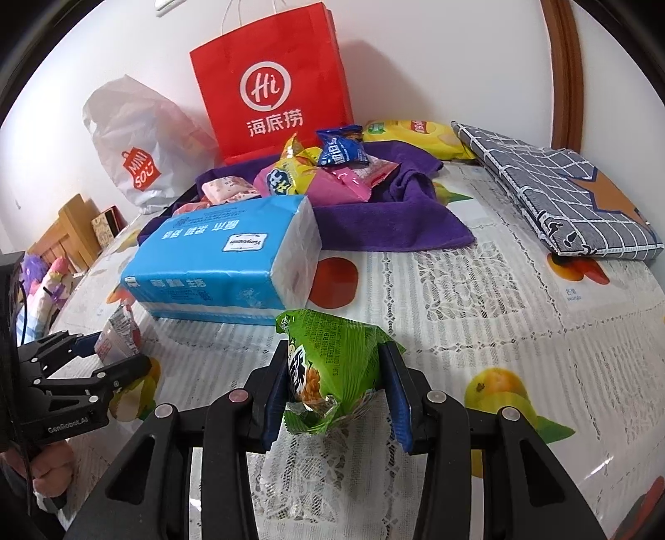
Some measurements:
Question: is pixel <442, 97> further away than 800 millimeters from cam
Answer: no

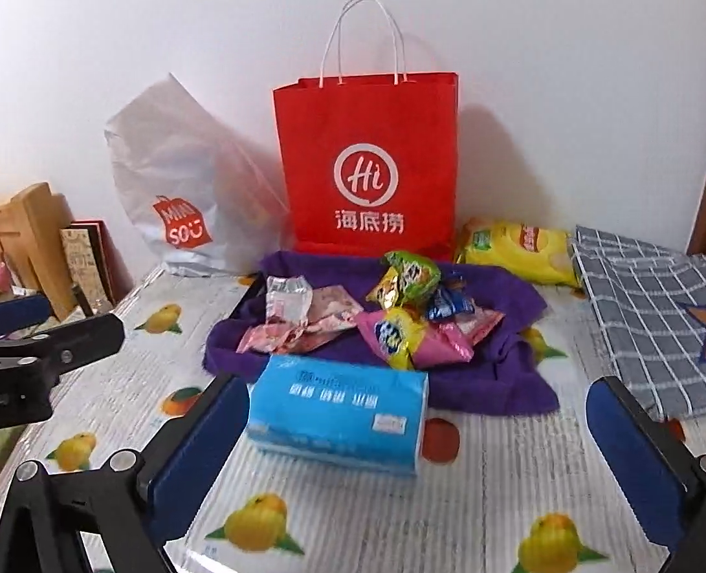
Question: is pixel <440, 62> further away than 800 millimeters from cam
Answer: no

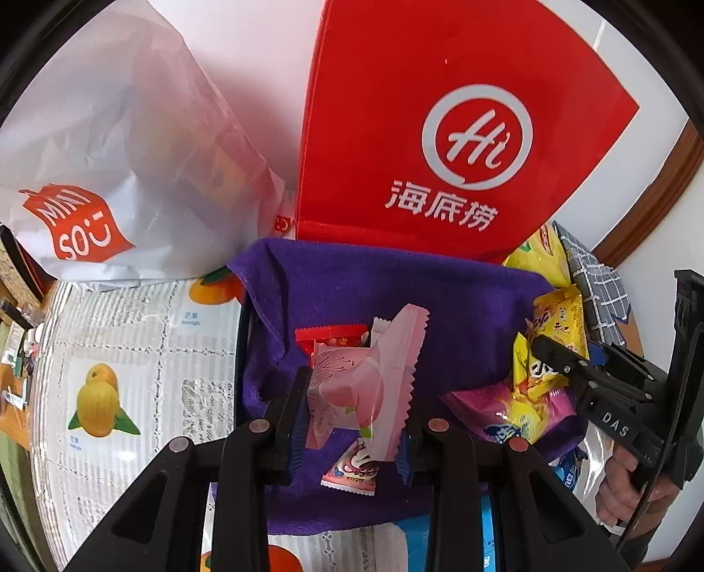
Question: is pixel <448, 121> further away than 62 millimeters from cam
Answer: yes

